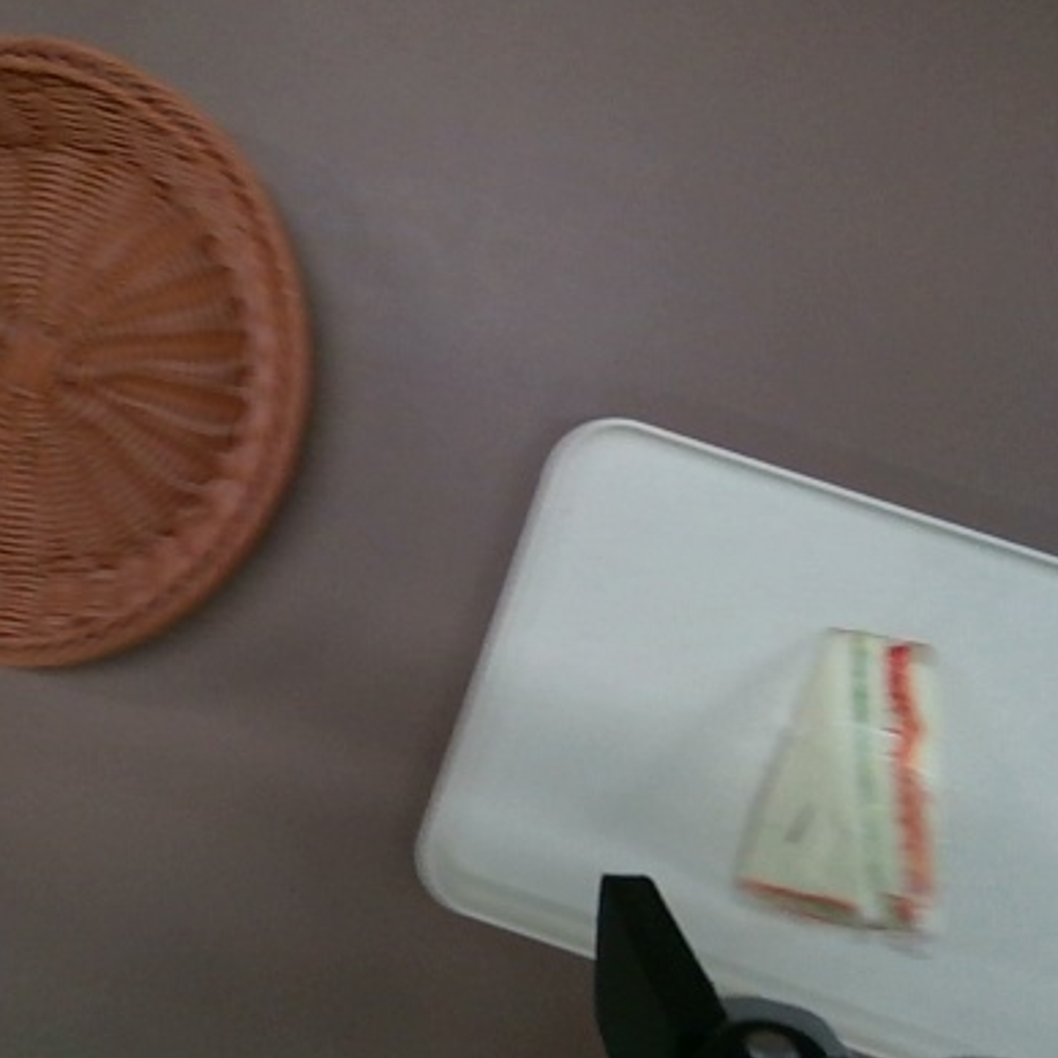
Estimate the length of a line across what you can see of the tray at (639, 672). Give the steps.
True size ≈ 25.4 cm
Edges: (785, 1000), (938, 522)
Apparent size = √((938 − 785)² + (1000 − 522)²) = 502 px
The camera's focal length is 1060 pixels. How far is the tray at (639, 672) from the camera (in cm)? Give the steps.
Depth = focal length × true size ÷ apparent size = 1060 × 25.4 ÷ 502 = 53.6 cm
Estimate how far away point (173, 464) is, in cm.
53.3
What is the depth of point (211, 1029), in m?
0.576
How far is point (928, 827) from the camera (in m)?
0.524
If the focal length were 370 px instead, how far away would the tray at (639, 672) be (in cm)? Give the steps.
Depth = focal length × true size ÷ apparent size = 370 × 25.4 ÷ 502 = 18.7 cm
